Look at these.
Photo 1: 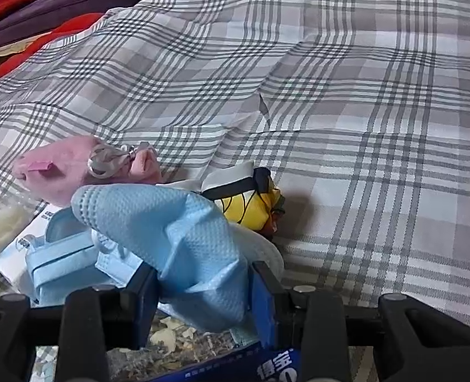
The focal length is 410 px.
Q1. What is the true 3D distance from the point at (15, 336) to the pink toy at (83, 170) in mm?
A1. 226

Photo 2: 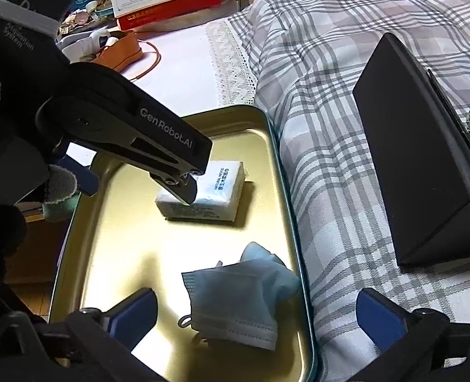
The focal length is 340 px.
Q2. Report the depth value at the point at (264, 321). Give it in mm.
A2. 199

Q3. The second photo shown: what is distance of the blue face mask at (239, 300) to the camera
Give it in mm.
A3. 200

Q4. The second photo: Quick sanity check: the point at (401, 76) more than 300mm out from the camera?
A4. No

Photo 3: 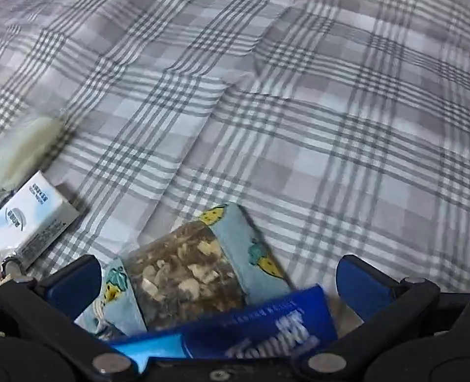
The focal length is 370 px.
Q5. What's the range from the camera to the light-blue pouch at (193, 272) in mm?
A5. 218

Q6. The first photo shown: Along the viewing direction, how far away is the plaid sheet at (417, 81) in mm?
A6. 340

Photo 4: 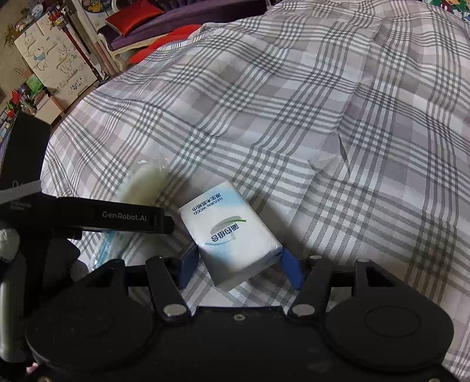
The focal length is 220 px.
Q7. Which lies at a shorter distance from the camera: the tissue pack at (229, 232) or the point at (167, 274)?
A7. point at (167, 274)

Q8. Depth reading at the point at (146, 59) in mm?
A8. 469

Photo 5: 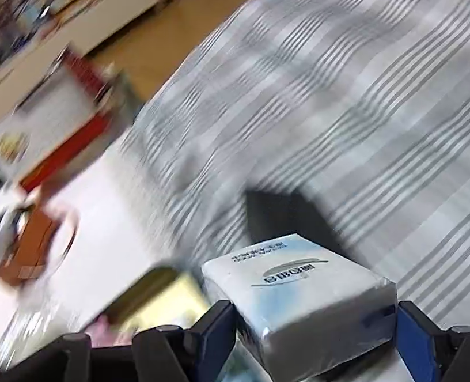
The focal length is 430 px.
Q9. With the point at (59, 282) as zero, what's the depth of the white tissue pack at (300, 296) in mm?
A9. -539

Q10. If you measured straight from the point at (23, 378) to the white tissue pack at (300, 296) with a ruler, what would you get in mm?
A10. 80

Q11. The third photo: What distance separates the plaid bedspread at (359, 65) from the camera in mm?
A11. 359

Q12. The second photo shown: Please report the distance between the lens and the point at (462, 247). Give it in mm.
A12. 147

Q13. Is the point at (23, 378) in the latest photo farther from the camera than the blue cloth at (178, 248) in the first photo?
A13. No

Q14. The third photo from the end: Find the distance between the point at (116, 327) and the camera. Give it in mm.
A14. 200

